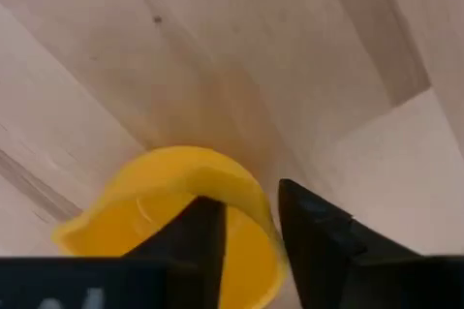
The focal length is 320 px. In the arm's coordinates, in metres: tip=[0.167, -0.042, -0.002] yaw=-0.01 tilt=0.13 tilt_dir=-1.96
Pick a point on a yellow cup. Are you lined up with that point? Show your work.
Yellow cup: at (175, 173)
Where the gripper would land: (255, 179)
Offset right in the picture ≈ -0.026 m
Offset up in the picture ≈ 0.011 m
Picture right, in the arm's axes = (cos(yaw), sin(yaw)) = (cos(-0.01), sin(-0.01)) = (1.000, -0.010)
Picture up, in the arm's axes = (-sin(yaw), cos(yaw)) = (0.010, 1.000)
Move = offset right · picture right + offset up · picture up = -0.026 · (1.000, -0.010) + 0.011 · (0.010, 1.000) = (-0.026, 0.011) m
Goal = tip + move = (0.167, -0.042) + (-0.026, 0.011) = (0.141, -0.031) m
Length of the move = √((-0.026)² + 0.011²) = 0.028 m
Lined up (within 0.02 m)? 0.028 ≥ 0.02, so no
